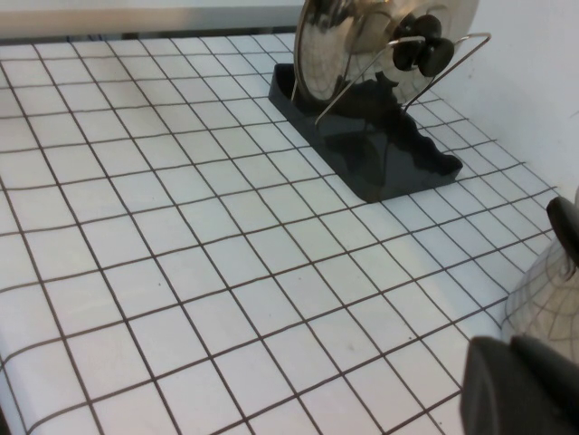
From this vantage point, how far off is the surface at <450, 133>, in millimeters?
728 millimeters

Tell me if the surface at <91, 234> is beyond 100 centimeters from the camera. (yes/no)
no

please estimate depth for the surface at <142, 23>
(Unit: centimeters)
73.2 centimeters

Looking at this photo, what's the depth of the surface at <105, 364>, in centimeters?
34.4 centimeters

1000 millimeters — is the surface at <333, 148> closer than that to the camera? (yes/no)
yes

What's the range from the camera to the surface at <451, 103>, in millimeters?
787 millimeters

